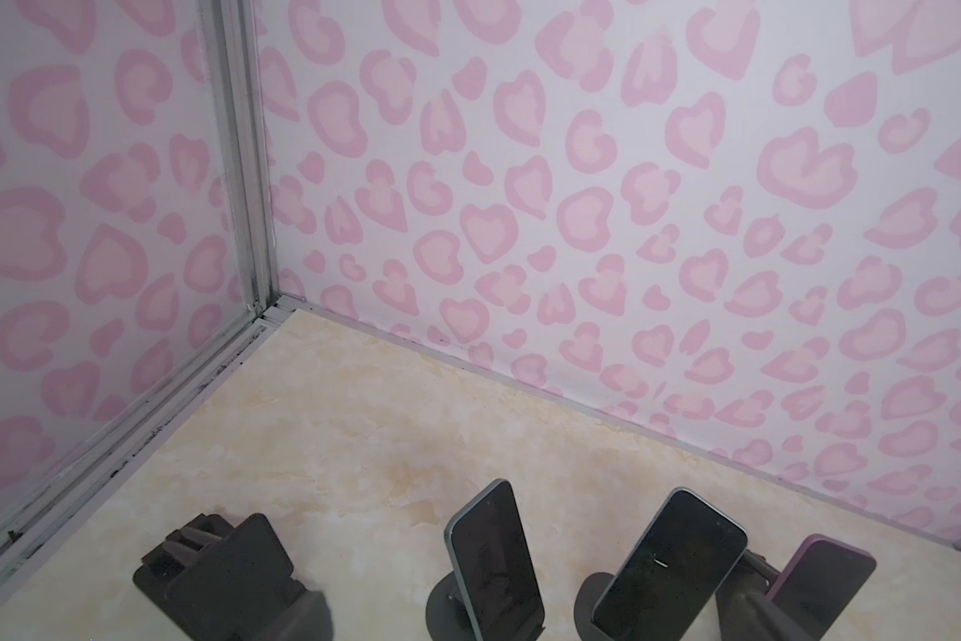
Would a gripper starting at the left edge of the image have less or more risk of hitting the black phone at (x=828, y=570) than one at the right edge? Return JSON. -> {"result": "less"}
Where should a robot be, right or left of the black phone at (x=828, y=570), to pull it away from the side edge of the picture it's nearest? Return JSON. -> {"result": "left"}
